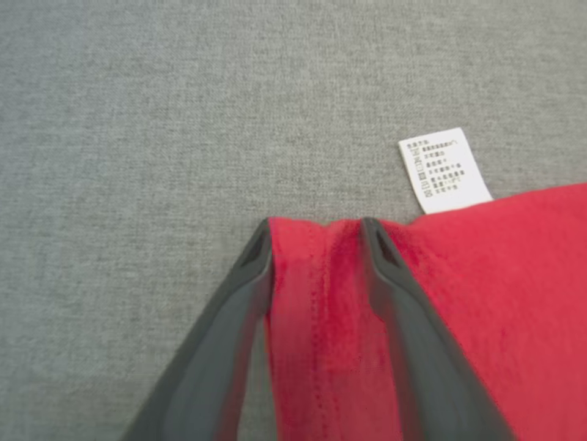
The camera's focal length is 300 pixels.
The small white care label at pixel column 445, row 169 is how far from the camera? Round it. about 10 centimetres
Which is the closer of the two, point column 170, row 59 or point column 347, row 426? point column 347, row 426
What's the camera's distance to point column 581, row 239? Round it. about 10 centimetres
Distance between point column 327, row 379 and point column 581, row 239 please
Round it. about 10 centimetres
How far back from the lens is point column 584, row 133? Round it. about 11 centimetres
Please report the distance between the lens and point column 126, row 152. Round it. about 11 centimetres
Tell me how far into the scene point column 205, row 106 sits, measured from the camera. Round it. about 11 centimetres
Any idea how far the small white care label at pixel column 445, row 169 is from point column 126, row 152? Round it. about 11 centimetres
